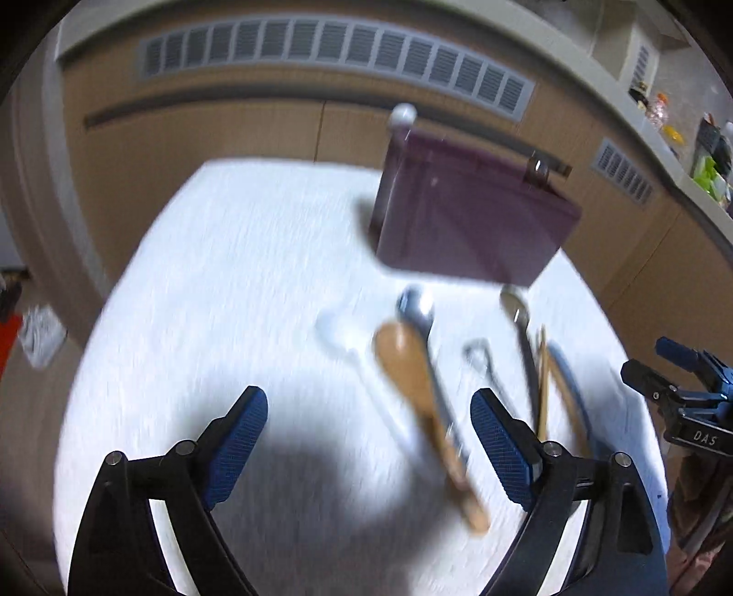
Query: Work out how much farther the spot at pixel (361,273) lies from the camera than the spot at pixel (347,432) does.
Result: 84 mm
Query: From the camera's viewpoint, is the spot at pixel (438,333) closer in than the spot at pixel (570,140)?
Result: yep
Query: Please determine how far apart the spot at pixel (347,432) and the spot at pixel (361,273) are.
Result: 128 mm
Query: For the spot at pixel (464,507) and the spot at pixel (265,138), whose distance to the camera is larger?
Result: the spot at pixel (265,138)
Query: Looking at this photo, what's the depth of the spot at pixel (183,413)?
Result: 125 mm
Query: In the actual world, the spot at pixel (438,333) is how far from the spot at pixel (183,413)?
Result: 178 mm
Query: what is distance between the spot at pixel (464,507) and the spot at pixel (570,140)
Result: 544 mm
